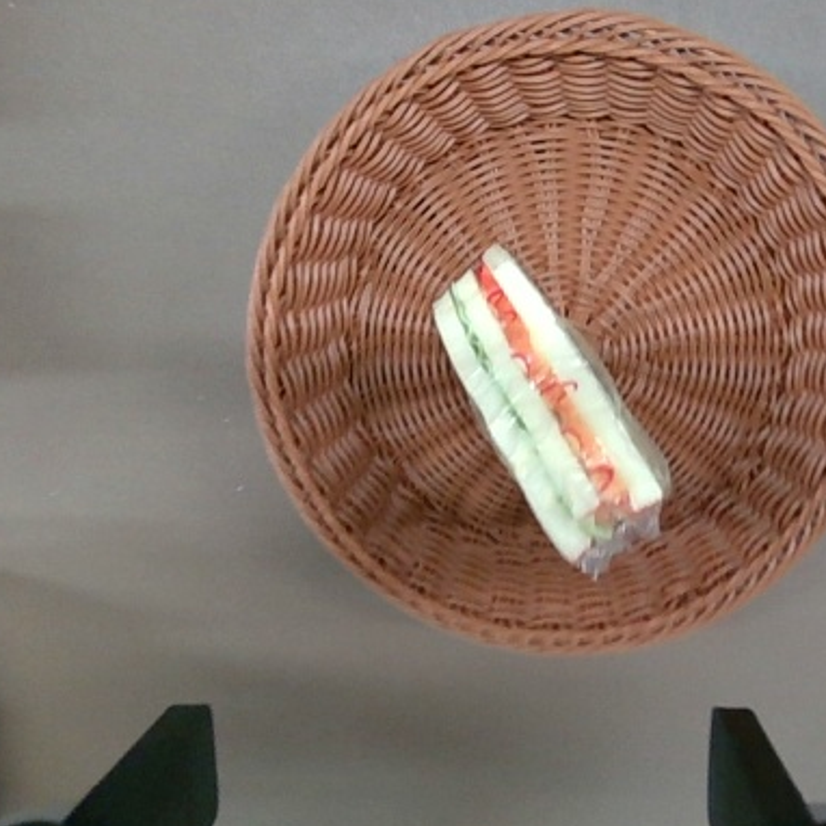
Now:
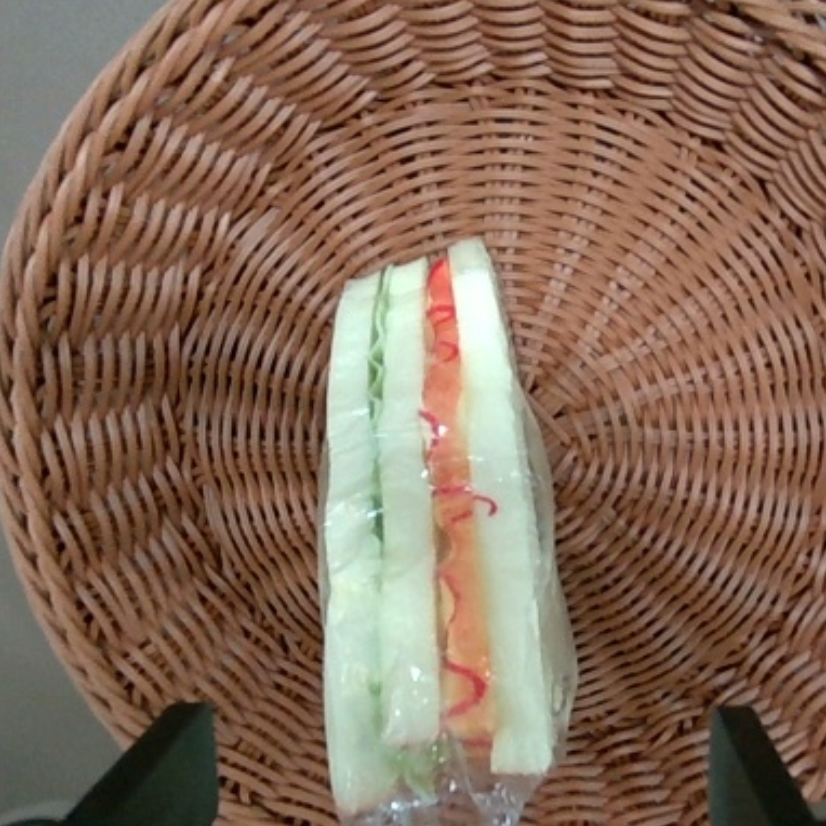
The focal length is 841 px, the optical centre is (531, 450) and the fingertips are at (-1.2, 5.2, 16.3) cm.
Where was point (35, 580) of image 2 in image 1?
[343, 552]
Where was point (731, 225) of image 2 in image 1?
[695, 190]
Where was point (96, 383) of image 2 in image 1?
[323, 430]
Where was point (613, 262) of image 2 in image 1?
[622, 223]
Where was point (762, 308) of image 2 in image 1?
[722, 241]
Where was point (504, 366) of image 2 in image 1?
[547, 309]
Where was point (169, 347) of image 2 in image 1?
[347, 391]
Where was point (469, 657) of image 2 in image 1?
[597, 461]
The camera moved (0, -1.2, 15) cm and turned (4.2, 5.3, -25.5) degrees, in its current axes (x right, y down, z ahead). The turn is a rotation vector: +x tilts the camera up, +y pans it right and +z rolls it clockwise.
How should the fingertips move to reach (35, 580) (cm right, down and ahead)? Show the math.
Same point in image 1: (343, 552)
Lens distortion: small
Without the rotation = (343, 552) rotated by (-4.2, -5.3, 25.5) degrees = (219, 505)
Disparity in x = 219 - 35 = 184 px
Pixels from centre = 219 - 531 = -312 px
Depth = (focal length · move right - pixels from centre · move ahead) / disparity = (841 · 0 - (-312) · 15) / 184 = (0 - (-4680)) / 184 = 4680 / 184 = 25.4 cm
Right of the camera = (x - centre x) · depth / focal length = (35 - 531) · 25.4 / 841 = -15.0 cm
Down from the camera = (y - centre y) · depth / focal length = (580 - 450) · 25.4 / 841 = 3.9 cm
Offset = (right, down, depth) - fingertips = (-15.0, 3.9, 25.4) - (-1.2, 5.2, 16.3) = (-13.8, -1.3, 9.1) cm
If I closed now, would that point be between the fingertips? no
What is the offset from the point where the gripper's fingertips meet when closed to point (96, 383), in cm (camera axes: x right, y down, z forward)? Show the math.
Same point in image 1: (323, 430)
Lens distortion: small
Without the rotation = (323, 430) rotated by (-4.2, -5.3, 25.5) degrees = (258, 383)
Disparity in x = 258 - 96 = 162 px
Pixels from centre = 258 - 531 = -273 px
Depth = (focal length · move right - pixels from centre · move ahead) / disparity = (841 · 0 - (-273) · 15) / 162 = (0 - (-4095)) / 162 = 4095 / 162 = 25.3 cm
Right of the camera = (x - centre x) · depth / focal length = (96 - 531) · 25.3 / 841 = -13.1 cm
Down from the camera = (y - centre y) · depth / focal length = (383 - 450) · 25.3 / 841 = -2.0 cm
Offset = (right, down, depth) - fingertips = (-13.1, -2.0, 25.3) - (-1.2, 5.2, 16.3) = (-11.9, -7.2, 9.0) cm
If I closed now, would that point be between the fingertips? no
